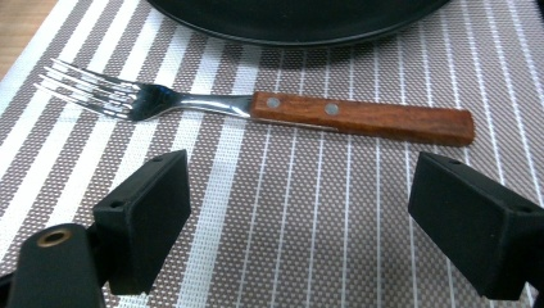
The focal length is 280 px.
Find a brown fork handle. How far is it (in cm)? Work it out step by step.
Position in the image: (399, 122)
Opposite edges: (252, 107), (474, 129)
Span in pixels = sqrt((474 - 252)**2 + (129 - 107)**2) = 223 px
True span ~ 9.6 cm
Distance from the camera = focal length * true span / span in pixels = 280 * 9.6 / 223 = 12.1 cm
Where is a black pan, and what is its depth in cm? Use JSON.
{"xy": [268, 22], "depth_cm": 14.9}
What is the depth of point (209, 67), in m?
0.16
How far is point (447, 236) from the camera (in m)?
0.08
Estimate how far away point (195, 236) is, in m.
0.12
